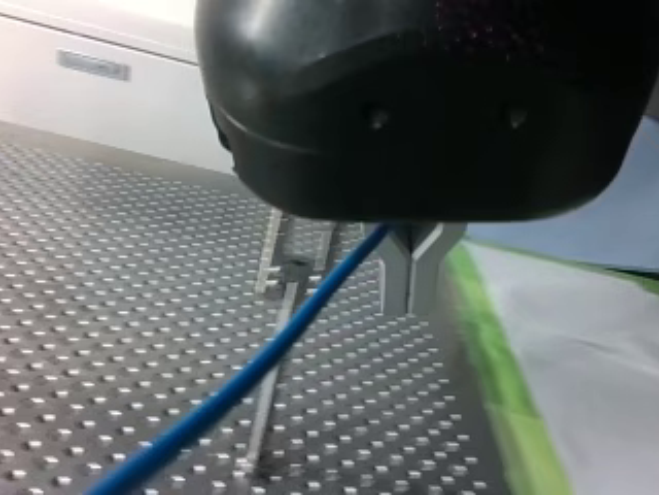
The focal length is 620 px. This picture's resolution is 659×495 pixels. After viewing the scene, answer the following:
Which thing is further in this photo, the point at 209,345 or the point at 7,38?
the point at 7,38

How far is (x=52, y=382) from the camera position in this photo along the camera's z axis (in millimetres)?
357

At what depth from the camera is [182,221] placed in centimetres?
59.3

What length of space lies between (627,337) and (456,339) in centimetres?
23.9

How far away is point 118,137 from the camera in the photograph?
1191mm

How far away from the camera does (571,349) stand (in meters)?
0.564

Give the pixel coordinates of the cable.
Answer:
(248, 376)

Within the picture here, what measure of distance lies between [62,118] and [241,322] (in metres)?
0.871

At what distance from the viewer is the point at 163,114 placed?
1.181 metres

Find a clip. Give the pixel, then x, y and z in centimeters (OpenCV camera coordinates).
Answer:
(291, 273), at (-1.7, 1.2, 28.6)

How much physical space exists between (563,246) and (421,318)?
1.257 feet

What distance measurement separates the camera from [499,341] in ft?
1.731

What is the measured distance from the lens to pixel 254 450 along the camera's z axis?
32.6 centimetres

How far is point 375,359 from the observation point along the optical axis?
1.500 ft

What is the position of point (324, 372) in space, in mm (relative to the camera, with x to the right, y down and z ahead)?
(-4, 85, 426)

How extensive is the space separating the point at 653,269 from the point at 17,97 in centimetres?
107.7

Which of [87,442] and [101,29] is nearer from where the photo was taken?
[87,442]

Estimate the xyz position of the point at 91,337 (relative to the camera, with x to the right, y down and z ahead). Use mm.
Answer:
(-151, 57, 405)
